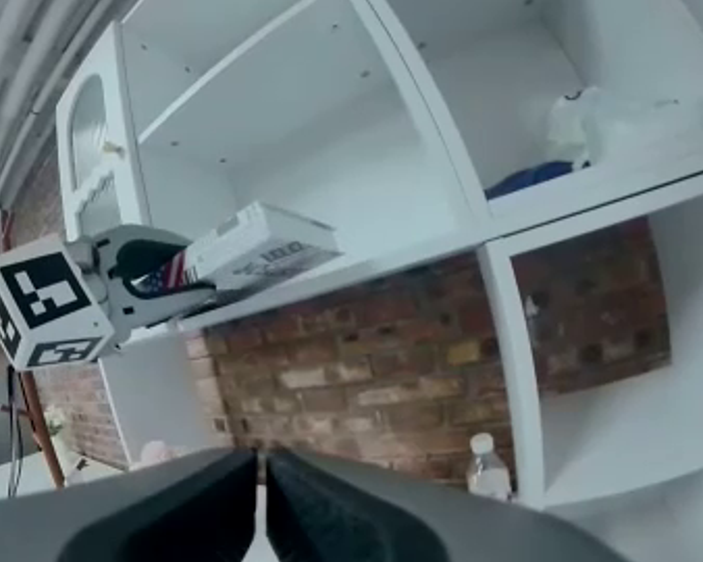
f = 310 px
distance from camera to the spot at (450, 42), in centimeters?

About 45.2 centimetres.

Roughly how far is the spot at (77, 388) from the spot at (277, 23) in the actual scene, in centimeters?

174.4 centimetres or so.

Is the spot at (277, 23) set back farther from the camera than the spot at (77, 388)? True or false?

False.

